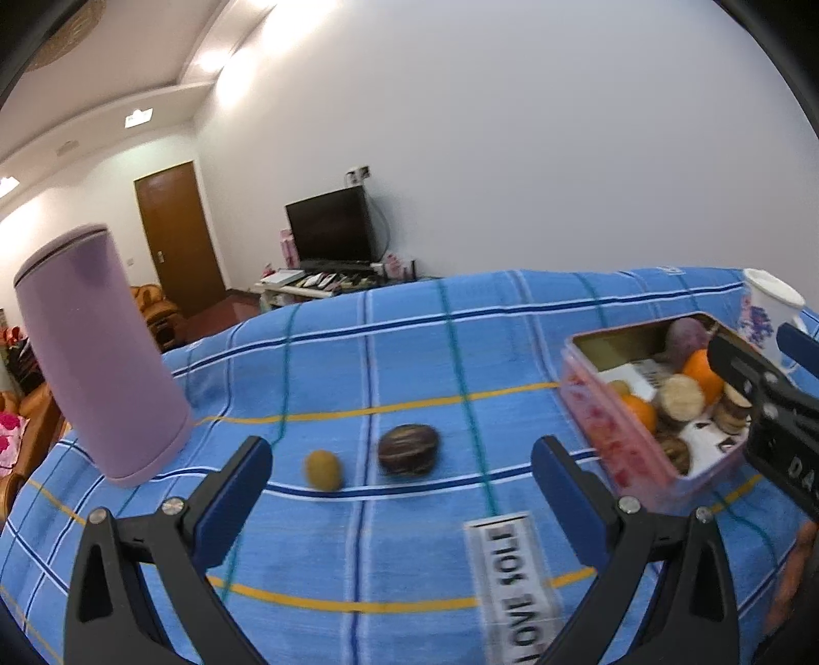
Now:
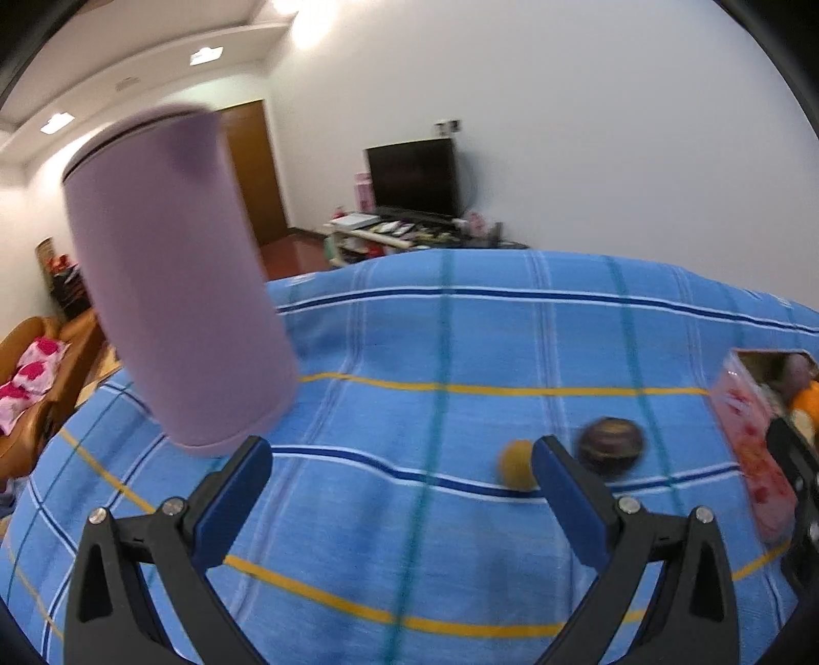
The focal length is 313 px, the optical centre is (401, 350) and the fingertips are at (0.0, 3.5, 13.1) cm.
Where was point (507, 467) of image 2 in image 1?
[312, 474]
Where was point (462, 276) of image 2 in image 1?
[301, 325]
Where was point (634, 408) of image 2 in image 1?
[456, 413]
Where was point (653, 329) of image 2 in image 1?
[475, 338]
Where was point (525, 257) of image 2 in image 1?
[359, 297]
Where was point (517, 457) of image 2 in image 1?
[318, 466]
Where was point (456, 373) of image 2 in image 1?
[294, 405]
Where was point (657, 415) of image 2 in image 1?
[480, 416]
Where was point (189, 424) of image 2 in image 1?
[114, 462]
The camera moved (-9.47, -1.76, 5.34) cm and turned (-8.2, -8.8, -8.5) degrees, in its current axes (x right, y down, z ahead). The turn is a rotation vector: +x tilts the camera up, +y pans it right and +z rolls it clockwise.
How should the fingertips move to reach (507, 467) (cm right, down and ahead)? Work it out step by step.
Same point in image 1: (312, 474)
Lens distortion: too large to triangulate
Depth by eye: about 14.6 cm
Right of the camera: about 5.4 cm
Down from the camera: about 6.0 cm
From the fingertips = (right, down, depth) - fingertips = (5.4, 6.0, 14.6) - (0.0, 3.5, 13.1) = (5.4, 2.5, 1.5) cm
Between the fingers? no
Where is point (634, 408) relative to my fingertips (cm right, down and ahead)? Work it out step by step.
Same point in image 1: (456, 413)
Lens distortion: too large to triangulate
Depth by eye: about 17.5 cm
Right of the camera: about 16.6 cm
Down from the camera: about 4.2 cm
From the fingertips = (right, down, depth) - fingertips = (16.6, 4.2, 17.5) - (0.0, 3.5, 13.1) = (16.6, 0.7, 4.4) cm
Between the fingers? no
